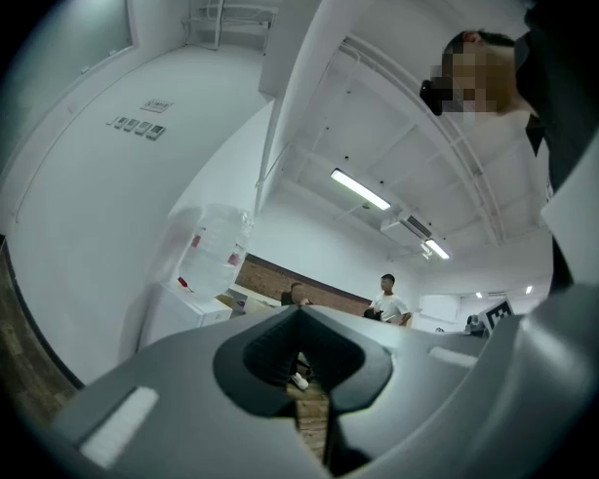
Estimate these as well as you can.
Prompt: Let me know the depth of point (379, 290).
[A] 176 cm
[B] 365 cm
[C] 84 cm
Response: B

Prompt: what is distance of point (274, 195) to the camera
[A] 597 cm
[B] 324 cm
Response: B

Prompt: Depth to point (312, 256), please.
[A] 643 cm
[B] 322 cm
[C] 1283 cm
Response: B

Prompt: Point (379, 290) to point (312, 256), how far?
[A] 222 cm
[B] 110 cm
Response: A

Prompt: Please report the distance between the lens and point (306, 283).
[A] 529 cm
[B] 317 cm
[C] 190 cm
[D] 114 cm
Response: B

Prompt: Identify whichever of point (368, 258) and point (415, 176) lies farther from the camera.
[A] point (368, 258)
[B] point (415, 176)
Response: A

